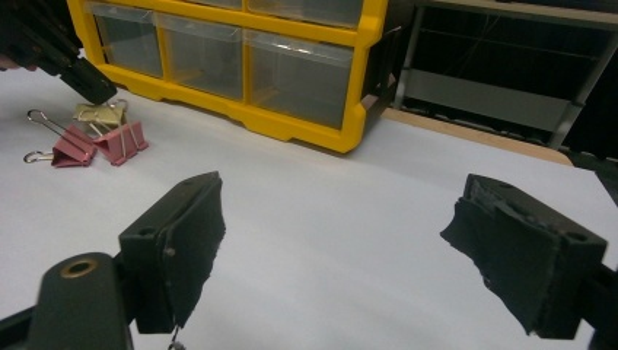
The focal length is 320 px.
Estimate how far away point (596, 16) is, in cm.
103.4
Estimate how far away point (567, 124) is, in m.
1.384
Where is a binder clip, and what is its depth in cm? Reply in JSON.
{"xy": [121, 142], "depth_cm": 29.1}
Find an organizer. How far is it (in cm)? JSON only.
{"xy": [258, 60], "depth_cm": 32.8}
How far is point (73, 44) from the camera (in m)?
0.297
